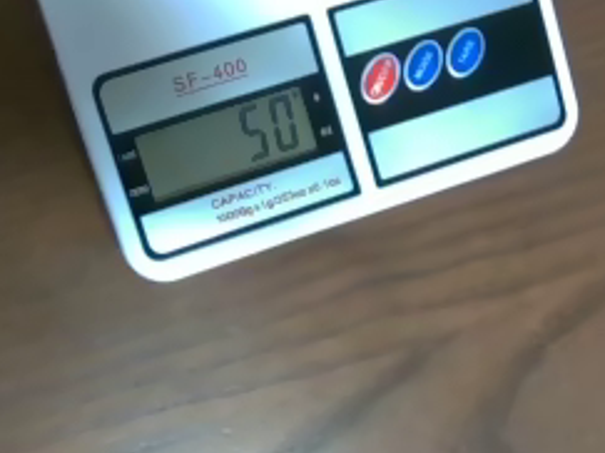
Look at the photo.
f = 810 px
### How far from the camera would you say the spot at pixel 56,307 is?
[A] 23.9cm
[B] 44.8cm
[A]

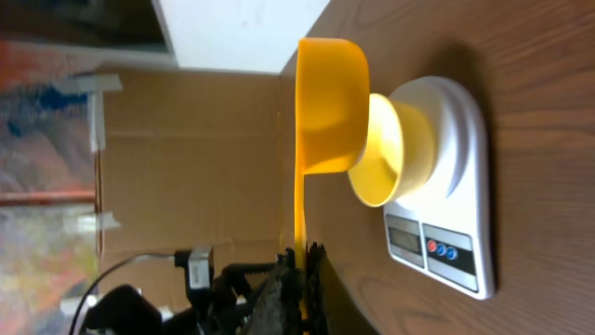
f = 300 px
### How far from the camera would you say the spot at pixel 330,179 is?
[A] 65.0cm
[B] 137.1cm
[A]

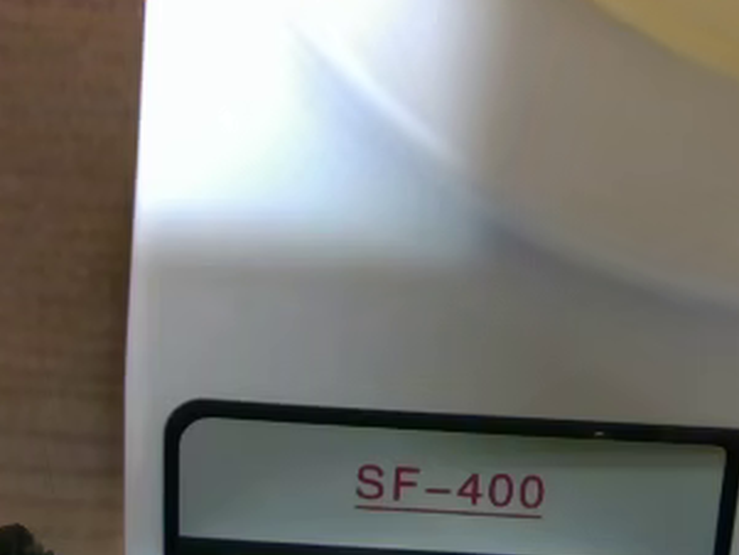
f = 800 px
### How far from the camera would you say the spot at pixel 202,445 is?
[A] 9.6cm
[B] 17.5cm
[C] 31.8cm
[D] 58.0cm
[A]

